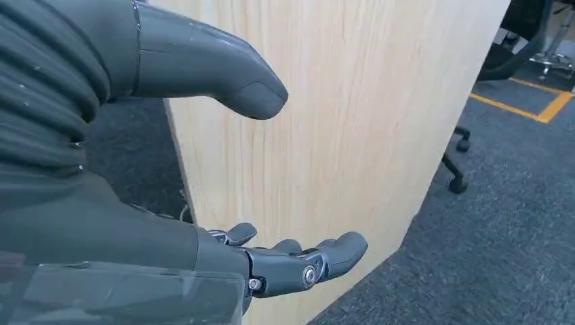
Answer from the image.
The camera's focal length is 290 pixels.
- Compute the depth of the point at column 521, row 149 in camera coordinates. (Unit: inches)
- about 59.6 inches
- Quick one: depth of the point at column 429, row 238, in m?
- about 0.977 metres
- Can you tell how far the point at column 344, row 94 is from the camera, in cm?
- about 35.2 centimetres
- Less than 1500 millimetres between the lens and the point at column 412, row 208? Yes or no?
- yes
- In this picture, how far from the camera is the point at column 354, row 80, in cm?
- about 34.9 centimetres
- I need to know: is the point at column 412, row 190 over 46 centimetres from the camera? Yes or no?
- yes
